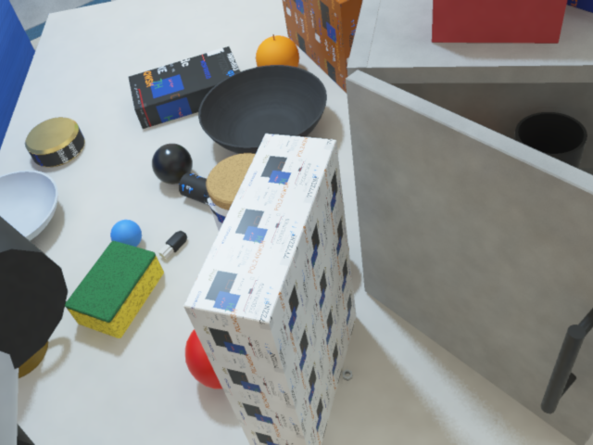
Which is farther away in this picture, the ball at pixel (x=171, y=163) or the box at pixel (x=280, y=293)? The ball.
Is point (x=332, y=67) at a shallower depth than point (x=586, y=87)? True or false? False.
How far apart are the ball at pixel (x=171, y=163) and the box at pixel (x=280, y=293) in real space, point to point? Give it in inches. ~18.3 inches.
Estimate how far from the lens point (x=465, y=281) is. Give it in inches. ~20.9 inches.
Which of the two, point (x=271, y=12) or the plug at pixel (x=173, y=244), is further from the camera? Point (x=271, y=12).
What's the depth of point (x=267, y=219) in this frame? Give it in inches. ~17.4 inches.
